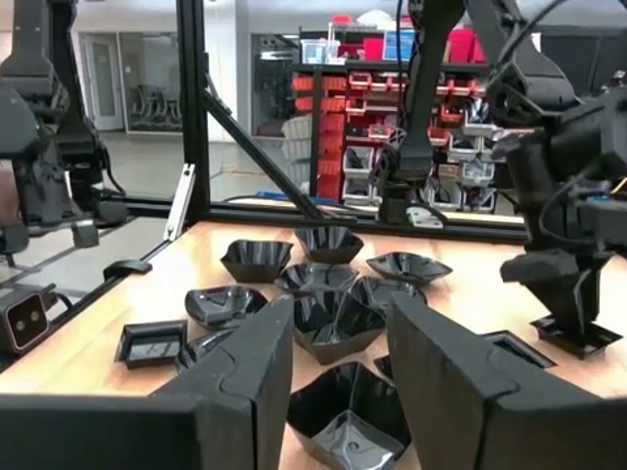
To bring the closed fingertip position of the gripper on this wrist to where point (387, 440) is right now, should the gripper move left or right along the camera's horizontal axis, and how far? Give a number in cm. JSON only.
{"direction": "right", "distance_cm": 4.8}

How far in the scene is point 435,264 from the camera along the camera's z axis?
1.928 ft

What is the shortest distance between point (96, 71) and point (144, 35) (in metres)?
0.71

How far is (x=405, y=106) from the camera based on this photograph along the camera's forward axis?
26.30 inches

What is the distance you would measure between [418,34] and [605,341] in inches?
17.85

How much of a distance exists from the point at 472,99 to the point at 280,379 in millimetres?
2340

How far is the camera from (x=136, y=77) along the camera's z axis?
4871 mm

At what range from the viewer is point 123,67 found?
15.891 ft

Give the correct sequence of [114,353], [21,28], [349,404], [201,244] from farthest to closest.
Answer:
[201,244], [21,28], [114,353], [349,404]

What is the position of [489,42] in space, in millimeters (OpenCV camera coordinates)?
(197, -216, 487)

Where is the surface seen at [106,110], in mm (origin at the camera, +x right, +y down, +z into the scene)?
(-2453, -1473, 4942)

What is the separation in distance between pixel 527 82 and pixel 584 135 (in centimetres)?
8.4

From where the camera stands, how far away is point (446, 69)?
2121 mm

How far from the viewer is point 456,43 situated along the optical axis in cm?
210.9

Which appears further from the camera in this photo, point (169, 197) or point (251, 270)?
point (169, 197)

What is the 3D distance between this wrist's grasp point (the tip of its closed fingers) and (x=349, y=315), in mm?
350

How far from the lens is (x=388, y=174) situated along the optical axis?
722 mm

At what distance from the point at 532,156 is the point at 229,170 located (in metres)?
3.44

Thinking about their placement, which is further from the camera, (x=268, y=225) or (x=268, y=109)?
(x=268, y=109)

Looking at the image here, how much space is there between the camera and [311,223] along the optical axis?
78.7 cm

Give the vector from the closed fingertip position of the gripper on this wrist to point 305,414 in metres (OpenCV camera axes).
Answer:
(-0.013, 0.115, 0.208)

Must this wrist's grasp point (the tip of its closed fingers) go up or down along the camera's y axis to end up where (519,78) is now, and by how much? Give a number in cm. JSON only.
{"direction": "up", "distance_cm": 17.8}

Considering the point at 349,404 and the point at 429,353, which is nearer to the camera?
the point at 429,353

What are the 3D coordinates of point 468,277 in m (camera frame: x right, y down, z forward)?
(0.215, 0.060, 0.604)

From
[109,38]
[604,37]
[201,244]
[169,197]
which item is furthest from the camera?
[109,38]

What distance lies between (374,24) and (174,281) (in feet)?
9.82

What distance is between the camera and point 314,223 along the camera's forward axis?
2.578 ft
